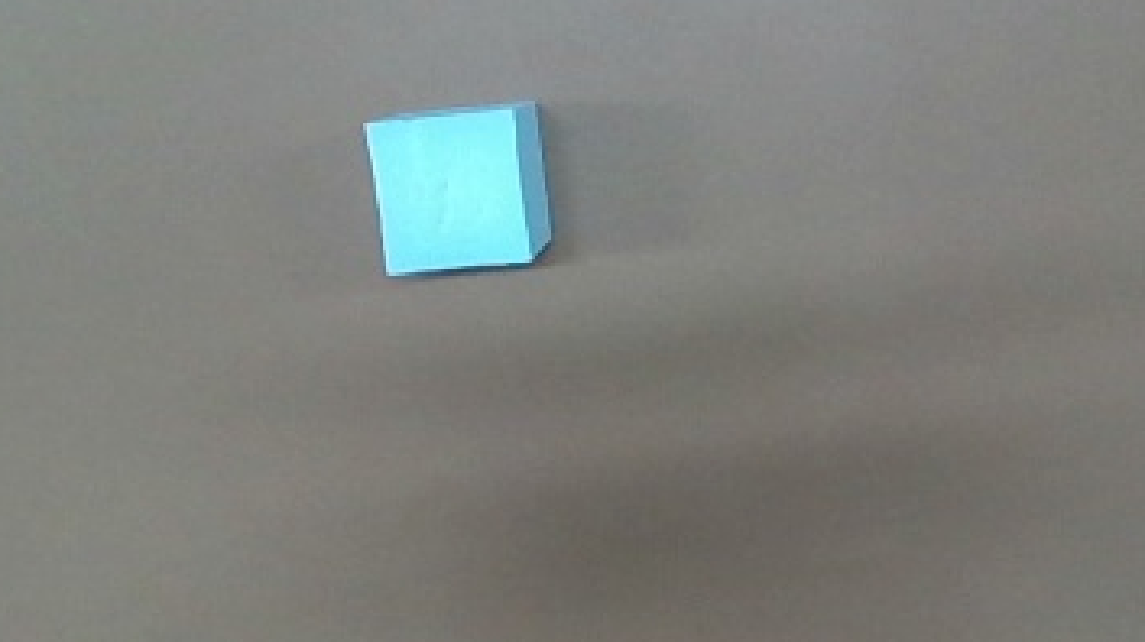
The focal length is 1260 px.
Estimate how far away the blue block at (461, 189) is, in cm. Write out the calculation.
Physical span ≈ 6.7 cm
Edges: (377, 199), (544, 180)
Span in pixels = √((544 − 377)² + (199 − 180)²) = 168 px
Depth = focal length × physical span / span in pixels = 1260 × 6.7 / 168 = 50.2 cm
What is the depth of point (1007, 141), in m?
0.538
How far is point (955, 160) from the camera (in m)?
0.540
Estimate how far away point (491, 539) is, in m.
0.583
